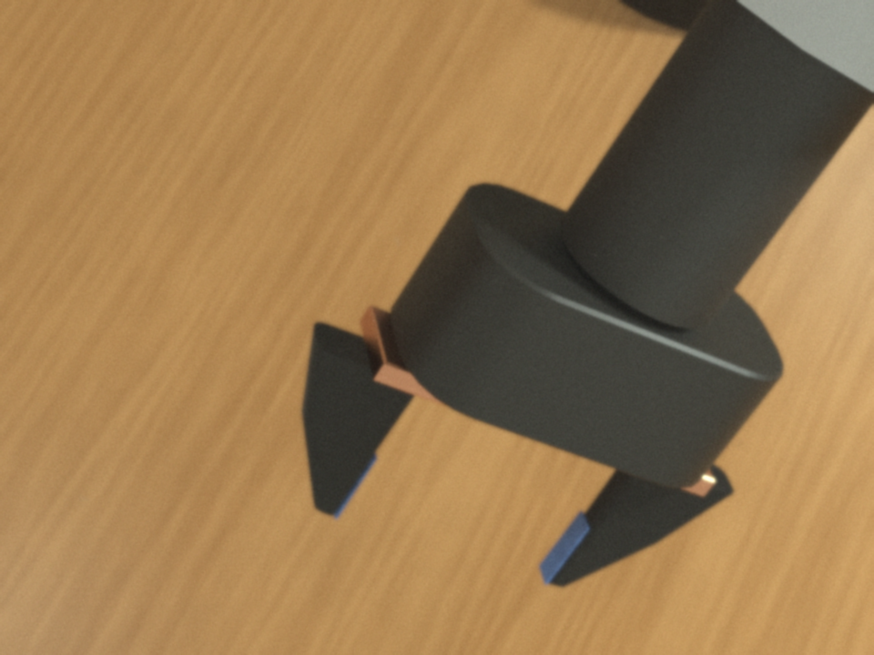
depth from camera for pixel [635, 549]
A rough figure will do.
Roughly 477 millimeters from the viewpoint.
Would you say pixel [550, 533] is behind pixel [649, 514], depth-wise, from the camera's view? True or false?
true
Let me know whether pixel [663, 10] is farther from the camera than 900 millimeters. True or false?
false
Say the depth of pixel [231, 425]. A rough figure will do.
645 millimeters, roughly.
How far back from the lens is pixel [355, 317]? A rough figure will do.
The camera is 660 millimeters from pixel [355, 317].
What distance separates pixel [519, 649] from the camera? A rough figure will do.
615 millimeters from the camera.
